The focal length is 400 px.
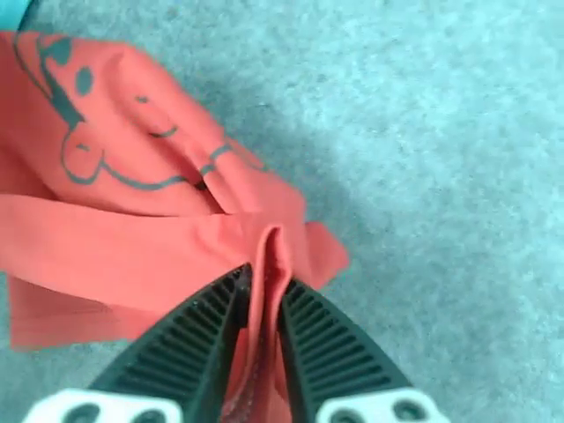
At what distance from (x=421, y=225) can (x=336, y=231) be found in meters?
0.053

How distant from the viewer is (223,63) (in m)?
0.219

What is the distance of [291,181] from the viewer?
8.96 inches

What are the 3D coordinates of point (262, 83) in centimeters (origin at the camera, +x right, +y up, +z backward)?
(-1.6, 7.2, -22.3)

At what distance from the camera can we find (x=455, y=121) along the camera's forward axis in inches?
9.51

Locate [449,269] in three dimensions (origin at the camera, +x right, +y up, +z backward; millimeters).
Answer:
(97, -35, -243)

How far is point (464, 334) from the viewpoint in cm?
24.6

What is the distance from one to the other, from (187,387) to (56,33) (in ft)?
0.670

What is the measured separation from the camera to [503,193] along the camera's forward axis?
24.8cm

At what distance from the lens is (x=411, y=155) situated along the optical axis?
0.238 m

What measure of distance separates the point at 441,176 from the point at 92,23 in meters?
0.212

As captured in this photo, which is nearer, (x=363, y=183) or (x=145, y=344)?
(x=145, y=344)

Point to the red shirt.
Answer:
(133, 229)

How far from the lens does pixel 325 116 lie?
0.752ft

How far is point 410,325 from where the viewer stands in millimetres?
241

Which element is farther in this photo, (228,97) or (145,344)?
(228,97)

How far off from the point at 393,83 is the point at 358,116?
30 mm

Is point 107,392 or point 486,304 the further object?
point 486,304
